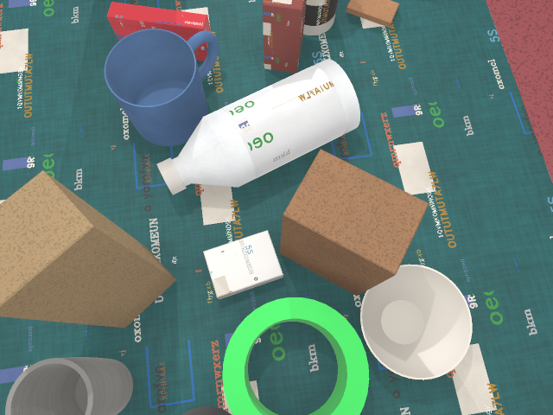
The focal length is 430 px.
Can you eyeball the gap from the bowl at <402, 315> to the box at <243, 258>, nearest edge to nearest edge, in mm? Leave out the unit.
70
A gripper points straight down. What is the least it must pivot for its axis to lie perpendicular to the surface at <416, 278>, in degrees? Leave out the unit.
58
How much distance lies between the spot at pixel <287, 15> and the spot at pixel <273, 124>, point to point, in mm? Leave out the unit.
98
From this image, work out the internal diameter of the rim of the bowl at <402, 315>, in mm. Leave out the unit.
84
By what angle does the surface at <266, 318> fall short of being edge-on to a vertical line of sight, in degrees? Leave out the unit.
90
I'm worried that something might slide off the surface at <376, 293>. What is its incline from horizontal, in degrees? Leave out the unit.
57
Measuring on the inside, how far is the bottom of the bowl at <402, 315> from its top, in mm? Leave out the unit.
37
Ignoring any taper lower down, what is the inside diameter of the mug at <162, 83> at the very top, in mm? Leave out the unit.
74
